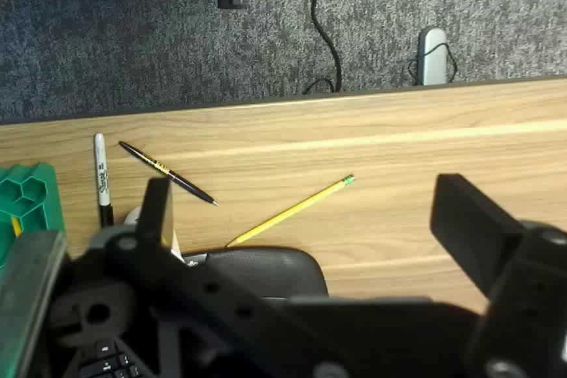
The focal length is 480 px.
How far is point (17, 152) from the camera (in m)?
0.531
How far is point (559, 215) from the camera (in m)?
0.612
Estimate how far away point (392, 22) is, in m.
1.214
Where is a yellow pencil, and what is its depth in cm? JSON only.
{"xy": [347, 180], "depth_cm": 57.2}
